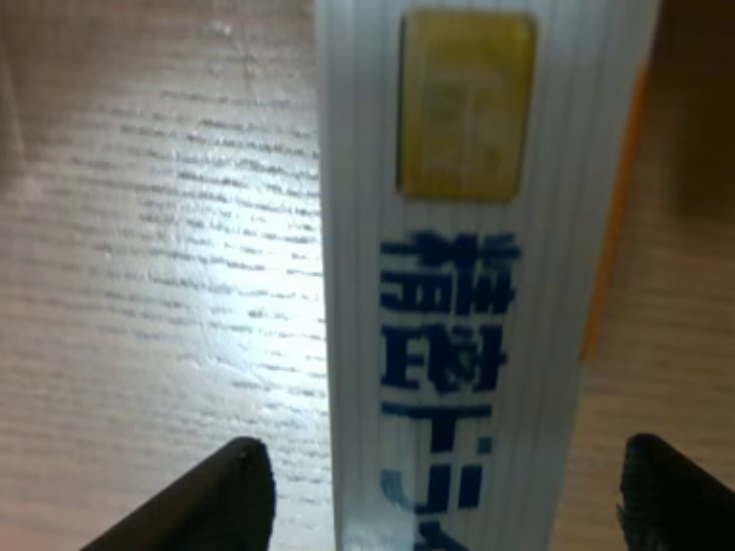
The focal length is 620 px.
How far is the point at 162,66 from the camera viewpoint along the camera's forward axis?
0.118 meters

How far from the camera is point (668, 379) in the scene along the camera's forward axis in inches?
5.42

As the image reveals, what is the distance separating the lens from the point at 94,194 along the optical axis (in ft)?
0.438

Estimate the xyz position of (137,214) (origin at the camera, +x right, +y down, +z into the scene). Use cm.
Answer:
(-4.7, -1.3, 13.4)

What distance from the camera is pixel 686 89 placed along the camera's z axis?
10.6 centimetres

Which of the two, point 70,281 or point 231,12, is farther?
point 70,281

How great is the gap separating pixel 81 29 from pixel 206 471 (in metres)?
0.083

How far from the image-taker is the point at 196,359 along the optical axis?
151mm

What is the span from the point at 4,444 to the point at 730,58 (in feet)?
0.629

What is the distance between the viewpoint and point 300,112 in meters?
0.119

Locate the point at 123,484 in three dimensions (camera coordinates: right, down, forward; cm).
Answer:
(-6.5, 5.6, 17.6)

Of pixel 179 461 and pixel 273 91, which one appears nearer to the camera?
pixel 273 91

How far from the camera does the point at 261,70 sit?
116 millimetres

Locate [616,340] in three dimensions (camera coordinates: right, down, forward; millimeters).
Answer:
(56, 15, 134)

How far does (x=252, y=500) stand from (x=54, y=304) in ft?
0.270

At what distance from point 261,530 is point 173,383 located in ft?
0.223

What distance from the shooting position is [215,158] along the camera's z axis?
0.126 m

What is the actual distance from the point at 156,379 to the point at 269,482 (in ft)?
0.214

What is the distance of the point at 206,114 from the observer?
0.122 m

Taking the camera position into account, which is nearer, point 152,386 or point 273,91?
point 273,91

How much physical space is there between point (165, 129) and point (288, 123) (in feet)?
0.079

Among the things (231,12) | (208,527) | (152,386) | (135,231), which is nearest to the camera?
(208,527)

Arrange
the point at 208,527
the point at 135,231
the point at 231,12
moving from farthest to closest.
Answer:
the point at 135,231 > the point at 231,12 > the point at 208,527
